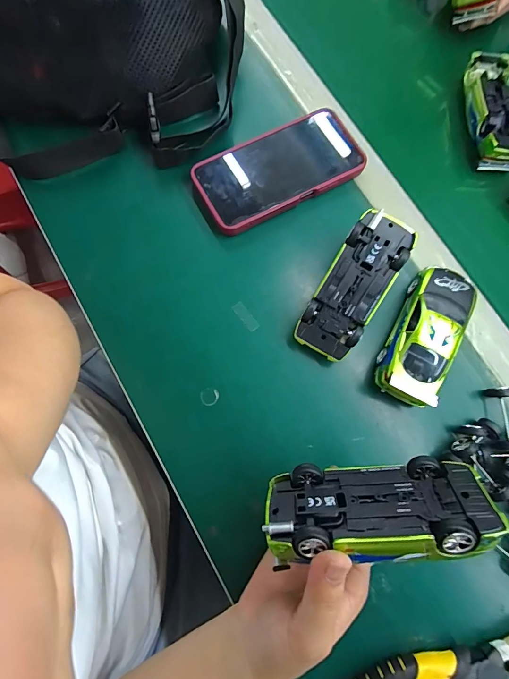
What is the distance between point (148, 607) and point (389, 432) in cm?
28.6

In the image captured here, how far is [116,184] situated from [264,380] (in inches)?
9.86

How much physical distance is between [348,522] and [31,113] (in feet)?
1.49

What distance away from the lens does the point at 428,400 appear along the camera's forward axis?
0.28 metres

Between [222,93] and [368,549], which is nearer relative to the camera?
[368,549]

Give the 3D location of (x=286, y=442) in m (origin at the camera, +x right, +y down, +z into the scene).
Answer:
(0.027, 0.089, 0.297)

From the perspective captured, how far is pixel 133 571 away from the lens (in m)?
0.32

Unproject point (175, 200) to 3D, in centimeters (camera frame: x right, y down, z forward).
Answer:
(-8.0, -14.1, 35.2)

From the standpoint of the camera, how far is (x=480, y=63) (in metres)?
0.38

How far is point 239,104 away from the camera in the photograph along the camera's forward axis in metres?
0.38

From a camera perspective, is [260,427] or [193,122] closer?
[260,427]

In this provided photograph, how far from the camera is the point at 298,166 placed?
34.6 cm

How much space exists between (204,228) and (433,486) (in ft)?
0.95

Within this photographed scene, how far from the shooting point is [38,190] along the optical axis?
0.35 meters

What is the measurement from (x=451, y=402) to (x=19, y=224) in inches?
33.57

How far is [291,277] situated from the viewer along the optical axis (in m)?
0.33

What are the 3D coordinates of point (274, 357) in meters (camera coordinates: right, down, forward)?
(0.018, 0.017, 0.319)

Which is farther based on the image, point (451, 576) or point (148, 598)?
point (148, 598)

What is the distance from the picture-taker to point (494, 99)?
0.36 meters

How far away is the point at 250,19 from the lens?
0.40 metres

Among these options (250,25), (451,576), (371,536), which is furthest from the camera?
(250,25)

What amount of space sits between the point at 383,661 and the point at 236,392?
23.1 cm

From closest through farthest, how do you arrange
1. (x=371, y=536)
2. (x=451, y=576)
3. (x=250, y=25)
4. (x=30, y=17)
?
(x=371, y=536)
(x=451, y=576)
(x=30, y=17)
(x=250, y=25)
